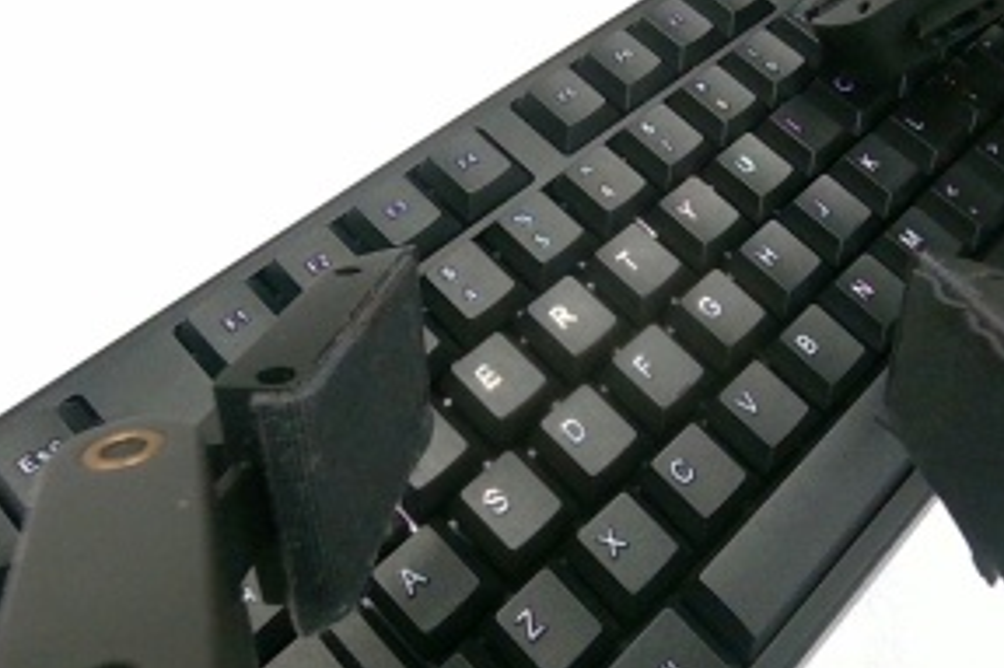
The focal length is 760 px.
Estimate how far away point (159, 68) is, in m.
0.189
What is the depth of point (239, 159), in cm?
17.9
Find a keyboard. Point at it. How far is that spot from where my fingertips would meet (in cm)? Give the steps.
Where the fingertips would meet: pixel (642, 341), depth ≈ 10.8 cm
Keyboard: pixel (666, 215), depth ≈ 15.9 cm
Ahead = object depth - fingertip depth = 15.9 - 10.8 = 5.1 cm
Right of the fingertips ≈ 0.7 cm
Down from the fingertips ≈ -2.9 cm
Straight-line distance = √(ahead² + right² + down²) = √(5.1² + 0.7² + (-2.9)²) = 5.9 cm
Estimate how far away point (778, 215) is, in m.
0.166
